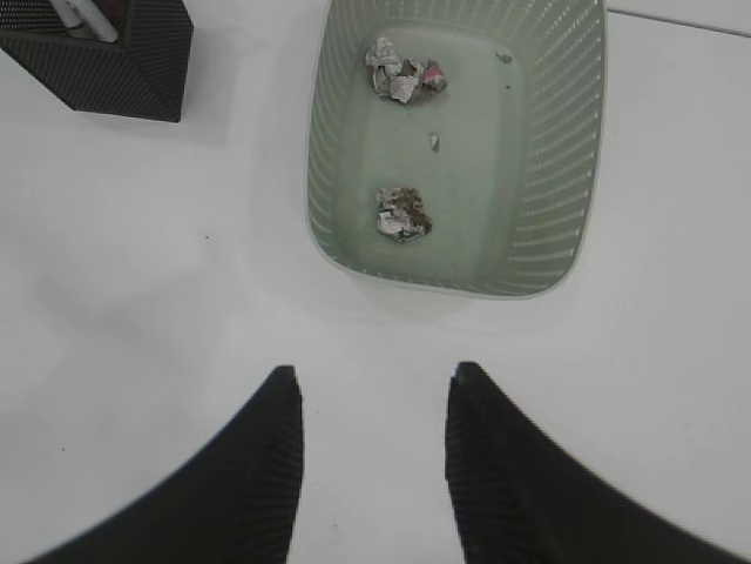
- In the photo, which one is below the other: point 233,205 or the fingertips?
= the fingertips
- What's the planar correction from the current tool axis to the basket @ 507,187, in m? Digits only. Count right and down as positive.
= (+0.099, +0.047)
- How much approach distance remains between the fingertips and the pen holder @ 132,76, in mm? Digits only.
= 238
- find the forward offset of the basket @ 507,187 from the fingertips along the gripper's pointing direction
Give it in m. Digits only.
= 0.283
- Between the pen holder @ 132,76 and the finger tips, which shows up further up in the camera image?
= the pen holder @ 132,76
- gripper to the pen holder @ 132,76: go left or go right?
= left
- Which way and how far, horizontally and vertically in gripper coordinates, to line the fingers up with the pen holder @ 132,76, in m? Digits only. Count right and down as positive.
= (-0.128, -0.032)
